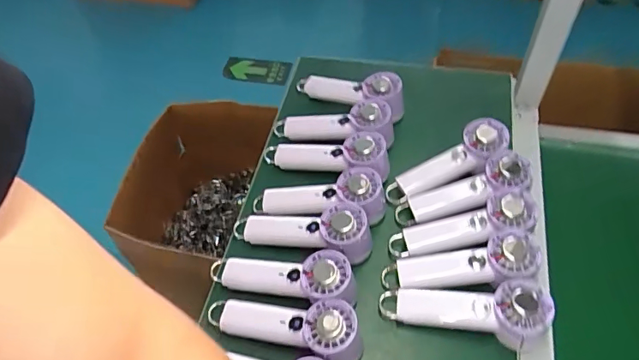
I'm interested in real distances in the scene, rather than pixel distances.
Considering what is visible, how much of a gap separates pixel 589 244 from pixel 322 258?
450 millimetres

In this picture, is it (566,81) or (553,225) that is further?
(566,81)

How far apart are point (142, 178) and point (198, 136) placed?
0.970 feet

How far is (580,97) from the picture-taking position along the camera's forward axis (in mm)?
1126

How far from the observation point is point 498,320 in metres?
0.559

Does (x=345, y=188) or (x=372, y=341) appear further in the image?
(x=345, y=188)

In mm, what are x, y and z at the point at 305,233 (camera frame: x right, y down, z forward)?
(-20, 75, 668)

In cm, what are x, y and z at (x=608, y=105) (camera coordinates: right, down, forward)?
(72.2, -18.7, 119.3)

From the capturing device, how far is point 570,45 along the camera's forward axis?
2.341 m

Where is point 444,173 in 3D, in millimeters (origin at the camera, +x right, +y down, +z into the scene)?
(189, -10, 718)

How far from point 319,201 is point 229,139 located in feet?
2.606

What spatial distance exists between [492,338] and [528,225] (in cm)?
15.1

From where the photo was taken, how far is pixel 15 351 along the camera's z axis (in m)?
0.216

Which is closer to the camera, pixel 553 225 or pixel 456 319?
pixel 456 319

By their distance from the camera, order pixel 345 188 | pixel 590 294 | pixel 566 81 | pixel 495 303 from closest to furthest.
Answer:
pixel 495 303, pixel 345 188, pixel 590 294, pixel 566 81

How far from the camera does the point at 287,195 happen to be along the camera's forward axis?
72.8 centimetres

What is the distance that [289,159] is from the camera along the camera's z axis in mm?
784

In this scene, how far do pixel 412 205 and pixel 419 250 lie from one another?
3.11 inches

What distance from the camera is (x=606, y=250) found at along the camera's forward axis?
74.8 centimetres

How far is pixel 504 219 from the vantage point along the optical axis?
2.051 feet

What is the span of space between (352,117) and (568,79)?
25.79 inches

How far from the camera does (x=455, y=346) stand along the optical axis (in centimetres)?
58.9

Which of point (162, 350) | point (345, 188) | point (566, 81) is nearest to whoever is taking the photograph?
point (162, 350)
